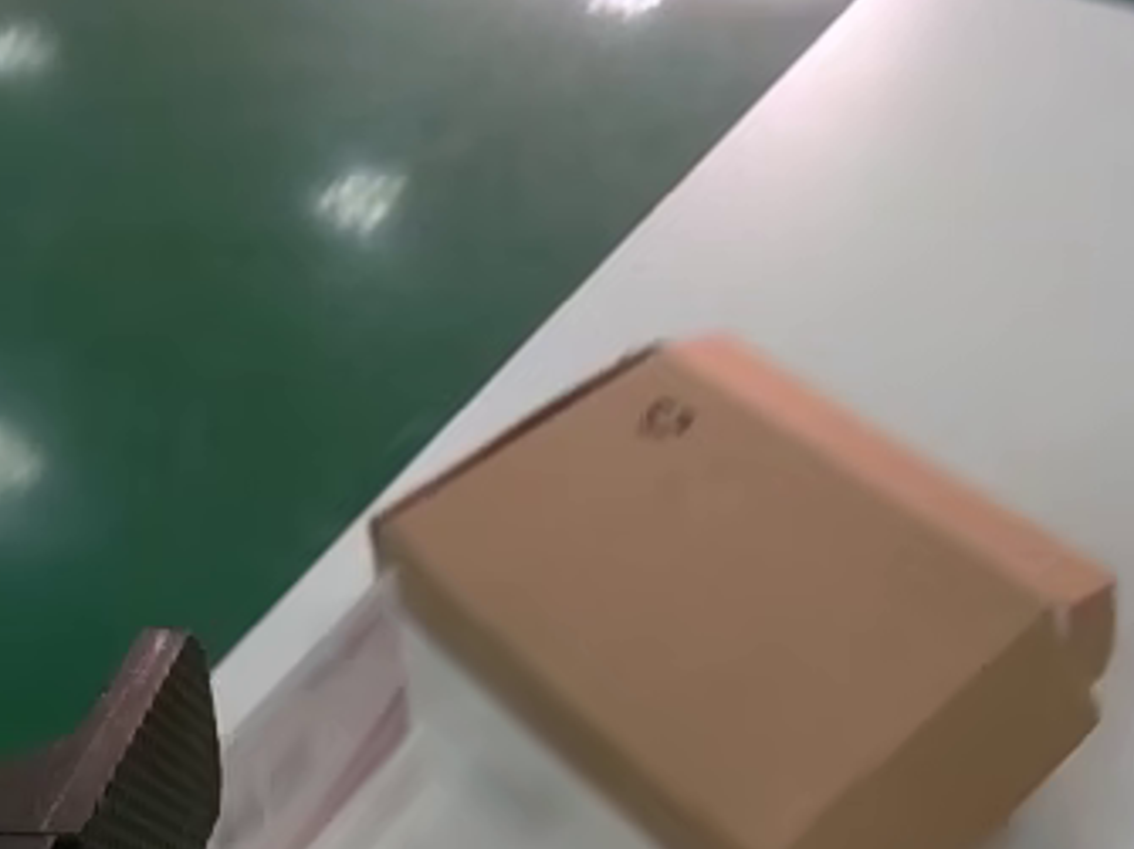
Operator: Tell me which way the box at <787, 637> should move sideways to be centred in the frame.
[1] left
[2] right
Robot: 1
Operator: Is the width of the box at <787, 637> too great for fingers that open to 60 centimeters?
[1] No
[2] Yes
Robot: 1
